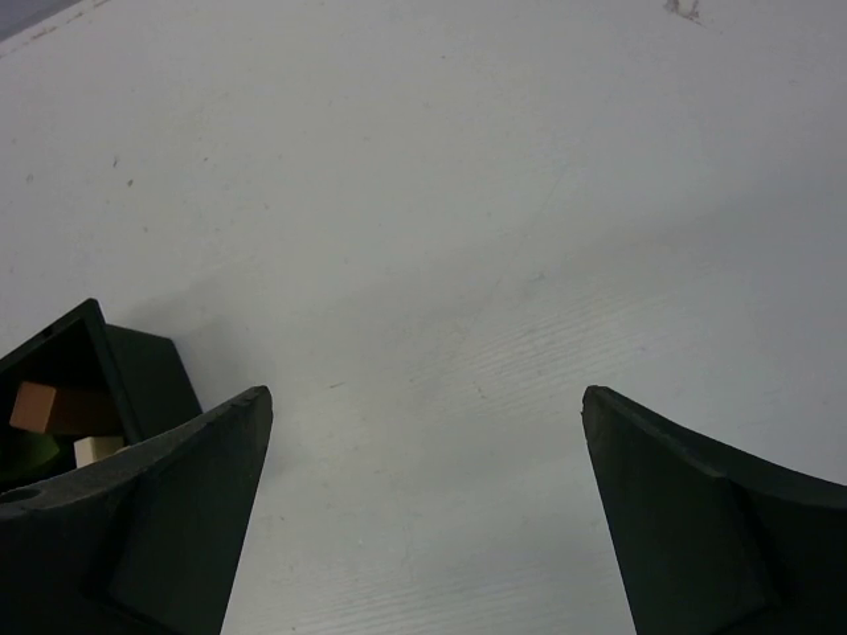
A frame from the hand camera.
<question>how far is the brown block @ (x=45, y=409) off the gripper centerline, left or right (inches)?</question>
<answer>Left: 9.5 inches</answer>
<question>Measured only along the gripper's pointing direction, how far away from the fingertips is the brown block @ (x=45, y=409) (inches)?</question>
<answer>3.3 inches</answer>
